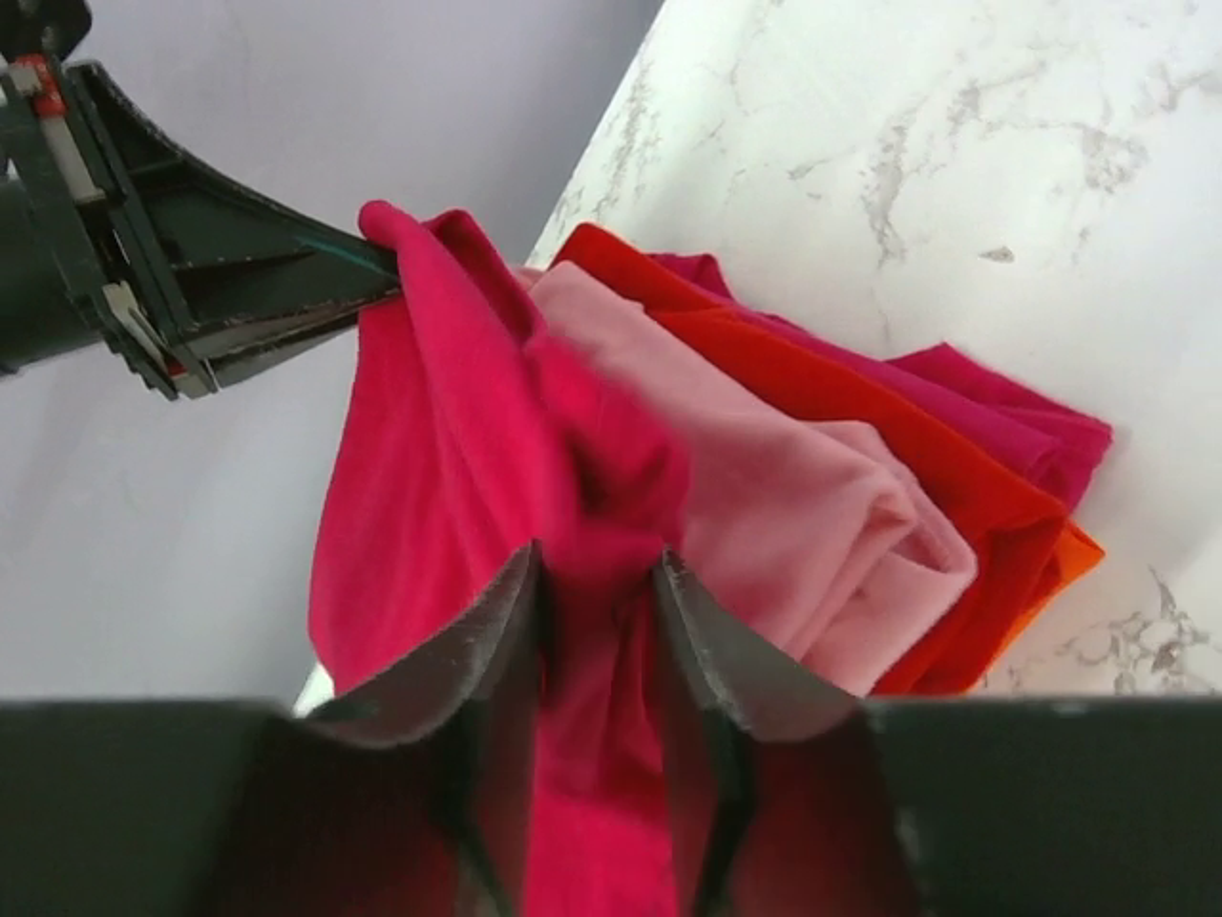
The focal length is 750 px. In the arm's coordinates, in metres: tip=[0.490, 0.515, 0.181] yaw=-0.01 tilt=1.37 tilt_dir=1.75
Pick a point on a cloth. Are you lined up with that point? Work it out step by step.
Cloth: pixel (816, 539)
Spot straight below the gripper: (598, 564)
Gap right in the picture ≈ 0.017 m
Gap up in the picture ≈ 0.016 m
Picture right, in the arm's axes = (cos(yaw), sin(yaw)) = (cos(-0.01), sin(-0.01)) = (1.000, -0.010)
Picture up, in the arm's axes = (-sin(yaw), cos(yaw)) = (0.010, 1.000)
Move = gap right × picture right + gap up × picture up = 0.017 × (1.000, -0.010) + 0.016 × (0.010, 1.000) = (0.017, 0.016) m
New position = tip + move = (0.490, 0.515) + (0.017, 0.016) = (0.507, 0.531) m
Length of the move = √(0.017² + 0.016²) = 0.023 m
Lined up (within 0.02 m)? 0.023 ≥ 0.02, so no
